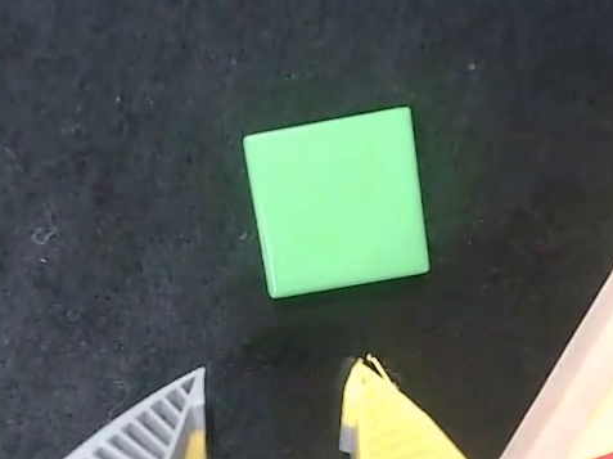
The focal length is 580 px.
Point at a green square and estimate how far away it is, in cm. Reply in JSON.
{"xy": [337, 202], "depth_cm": 12.3}
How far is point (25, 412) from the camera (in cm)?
14.3
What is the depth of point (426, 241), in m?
0.127
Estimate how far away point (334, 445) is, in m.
0.145
